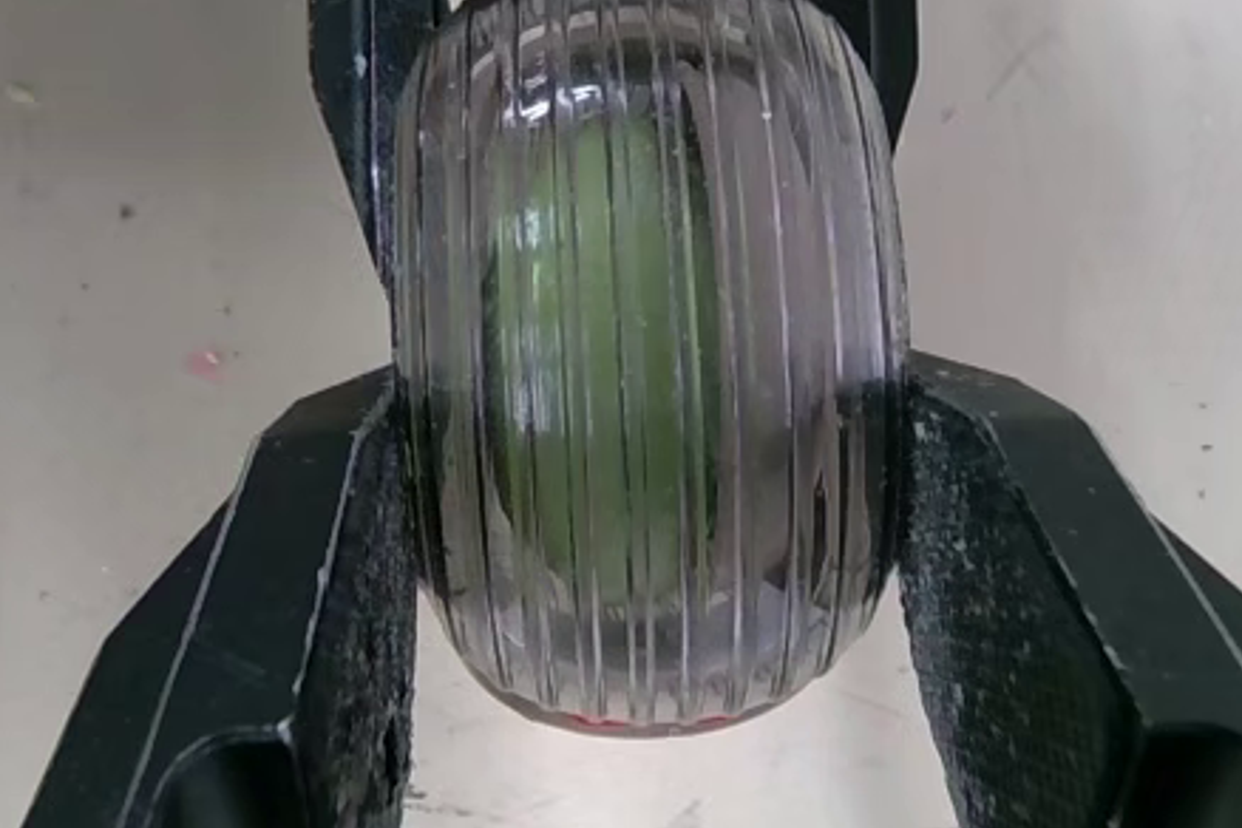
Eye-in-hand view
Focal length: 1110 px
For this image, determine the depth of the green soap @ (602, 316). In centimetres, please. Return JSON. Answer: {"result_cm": 8.6}
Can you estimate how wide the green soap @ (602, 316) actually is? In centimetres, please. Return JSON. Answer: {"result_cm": 1.9}
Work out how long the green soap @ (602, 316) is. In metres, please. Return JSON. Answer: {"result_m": 0.038}
